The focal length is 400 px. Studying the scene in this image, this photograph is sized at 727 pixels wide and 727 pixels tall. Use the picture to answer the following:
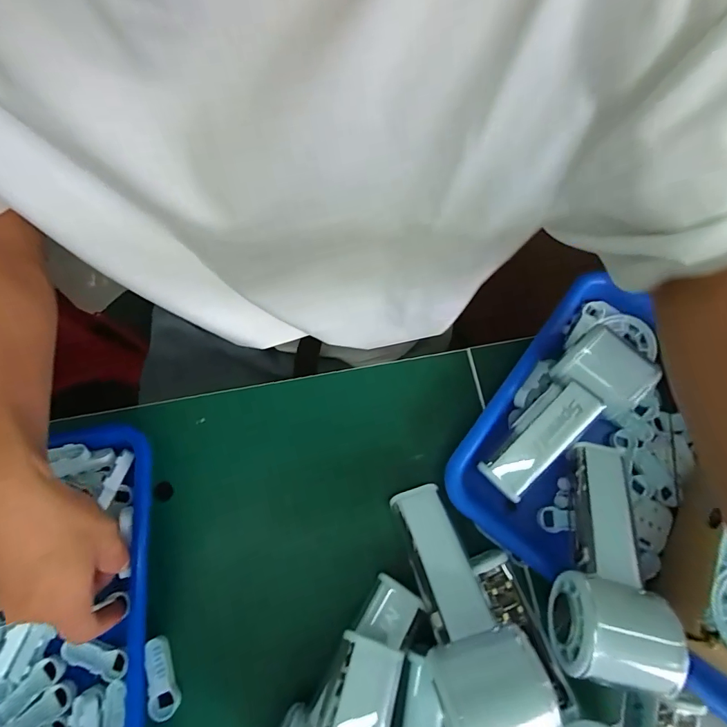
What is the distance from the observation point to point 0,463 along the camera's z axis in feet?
0.709

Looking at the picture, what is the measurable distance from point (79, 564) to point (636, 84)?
1.175 feet

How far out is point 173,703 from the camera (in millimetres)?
281

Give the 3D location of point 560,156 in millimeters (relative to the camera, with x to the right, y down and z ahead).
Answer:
(93, -97, 186)

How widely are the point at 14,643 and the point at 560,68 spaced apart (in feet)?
1.503

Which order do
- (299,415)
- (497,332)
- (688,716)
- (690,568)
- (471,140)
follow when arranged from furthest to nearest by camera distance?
(497,332)
(299,415)
(690,568)
(688,716)
(471,140)

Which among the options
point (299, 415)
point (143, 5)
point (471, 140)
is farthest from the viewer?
point (299, 415)

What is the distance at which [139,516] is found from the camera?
297 millimetres

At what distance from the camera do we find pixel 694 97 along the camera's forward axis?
141 mm

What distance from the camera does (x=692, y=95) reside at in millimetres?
141

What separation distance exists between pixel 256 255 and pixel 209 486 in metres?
0.241

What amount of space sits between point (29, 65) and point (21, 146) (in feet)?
0.226

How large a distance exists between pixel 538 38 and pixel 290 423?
351 millimetres

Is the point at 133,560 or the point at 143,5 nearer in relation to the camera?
the point at 143,5

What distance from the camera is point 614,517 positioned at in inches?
11.03

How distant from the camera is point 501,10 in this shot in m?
0.137

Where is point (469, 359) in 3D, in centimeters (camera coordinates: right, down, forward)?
(9.8, -0.3, 36.5)

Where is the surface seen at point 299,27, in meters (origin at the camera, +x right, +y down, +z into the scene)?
(-0.023, -0.121, 0.142)

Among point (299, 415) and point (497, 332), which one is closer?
point (299, 415)

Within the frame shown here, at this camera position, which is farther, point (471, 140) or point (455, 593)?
point (455, 593)

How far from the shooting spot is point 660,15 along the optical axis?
0.130 metres

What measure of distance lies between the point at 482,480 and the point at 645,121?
25.5 cm

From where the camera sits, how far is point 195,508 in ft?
1.198
